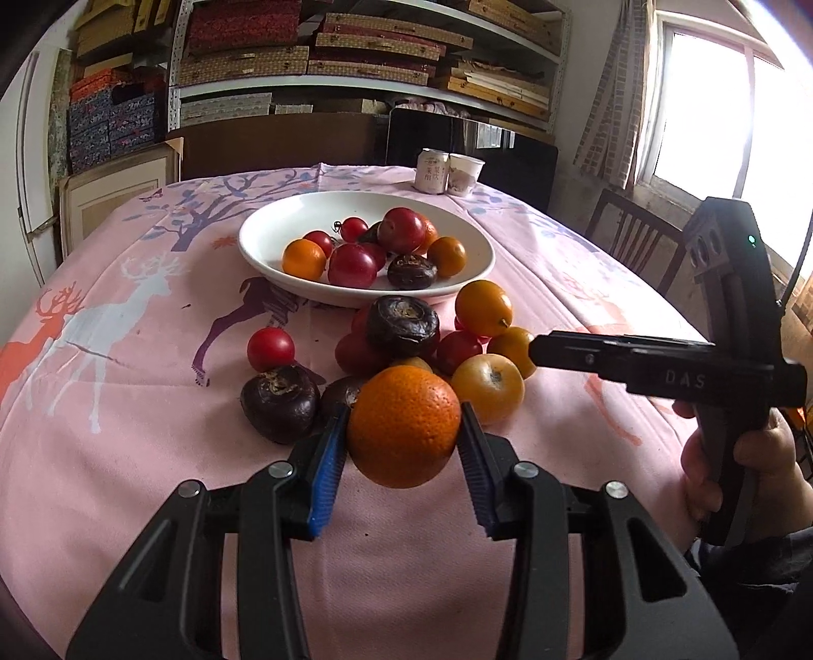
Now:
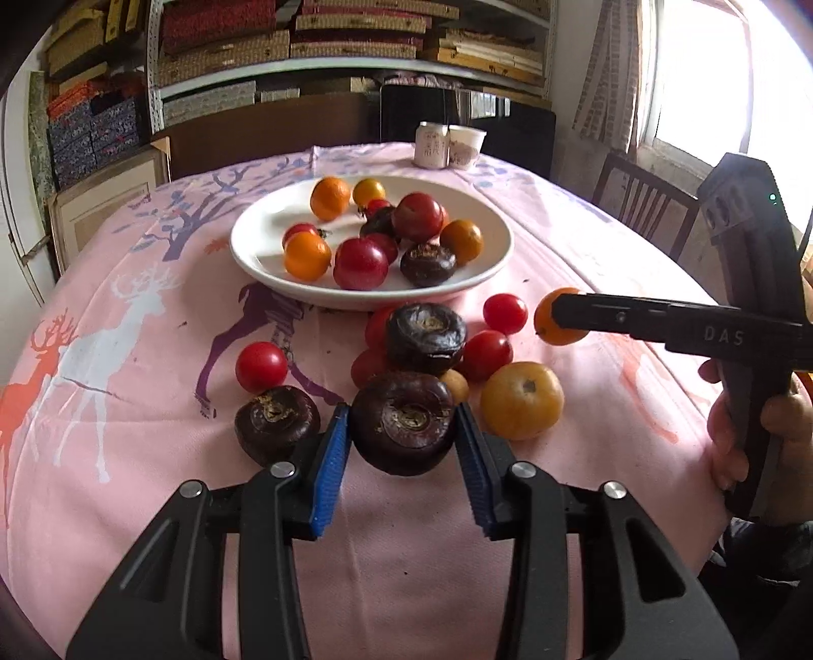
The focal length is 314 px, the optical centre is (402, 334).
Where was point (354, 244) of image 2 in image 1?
[349, 250]
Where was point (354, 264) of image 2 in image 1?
[347, 267]
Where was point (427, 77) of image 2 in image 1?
[436, 104]
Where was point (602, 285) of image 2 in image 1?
[580, 306]
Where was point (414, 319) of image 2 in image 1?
[393, 306]
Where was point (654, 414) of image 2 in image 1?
[618, 419]
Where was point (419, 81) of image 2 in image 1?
[428, 108]
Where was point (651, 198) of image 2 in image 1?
[643, 233]
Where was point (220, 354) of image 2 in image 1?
[219, 334]
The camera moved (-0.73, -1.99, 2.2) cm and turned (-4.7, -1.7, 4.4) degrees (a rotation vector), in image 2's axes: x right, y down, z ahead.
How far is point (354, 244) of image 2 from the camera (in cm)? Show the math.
Match in image 1: (349, 250)
Lens distortion: small
Without the rotation = (349, 250) rotated by (4.7, 1.7, -4.4) degrees = (350, 226)
Disparity in y = 226 − 244 = -18 px
Pixels from centre = 226 − 334 = -108 px
Depth = (focal length × move down − pixels from centre × move ahead) / disparity = (314 × (-1.99) − (-108) × 2.2) / (-18) = (-624.86 − (-237.6)) / (-18) = -387.26 / (-18) = 21.5 cm
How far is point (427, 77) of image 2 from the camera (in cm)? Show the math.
Match in image 1: (436, 104)
Lens distortion: too large to triangulate
Estimated depth ≈ 107.3 cm
